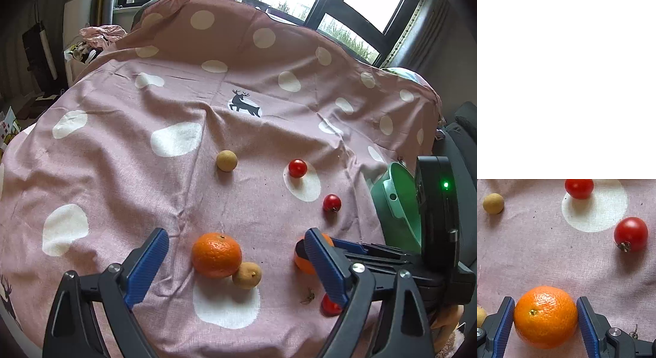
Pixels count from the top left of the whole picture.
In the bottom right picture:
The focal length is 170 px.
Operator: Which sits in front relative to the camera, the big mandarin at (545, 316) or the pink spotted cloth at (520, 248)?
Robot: The big mandarin
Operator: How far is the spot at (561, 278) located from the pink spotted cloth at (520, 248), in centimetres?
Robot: Approx. 5.6 centimeters
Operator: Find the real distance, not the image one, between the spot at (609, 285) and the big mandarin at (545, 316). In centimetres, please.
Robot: Approx. 6.1 centimeters
